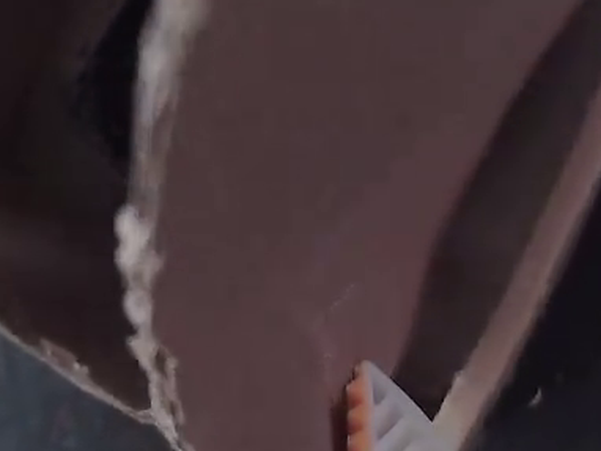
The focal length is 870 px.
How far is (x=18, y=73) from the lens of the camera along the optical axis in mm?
245

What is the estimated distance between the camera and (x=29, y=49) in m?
0.244

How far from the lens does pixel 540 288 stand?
0.130 meters

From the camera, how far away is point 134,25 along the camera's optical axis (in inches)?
9.18

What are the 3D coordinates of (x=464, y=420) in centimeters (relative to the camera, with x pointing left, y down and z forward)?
(-2.7, 3.2, 13.6)

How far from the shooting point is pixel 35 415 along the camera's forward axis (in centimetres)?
28.2

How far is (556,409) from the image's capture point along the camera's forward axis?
21.2 centimetres

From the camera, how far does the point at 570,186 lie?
0.125 meters

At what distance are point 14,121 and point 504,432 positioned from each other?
170 mm

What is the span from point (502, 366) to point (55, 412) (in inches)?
7.43

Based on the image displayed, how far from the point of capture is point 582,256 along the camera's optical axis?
21.0 cm

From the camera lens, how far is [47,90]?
0.840 ft

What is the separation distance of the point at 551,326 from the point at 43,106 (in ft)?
0.535

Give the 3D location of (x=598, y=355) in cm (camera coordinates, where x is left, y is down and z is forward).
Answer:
(-7.6, 3.3, 20.8)

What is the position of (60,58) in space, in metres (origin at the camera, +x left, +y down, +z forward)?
(0.074, -0.052, 0.255)
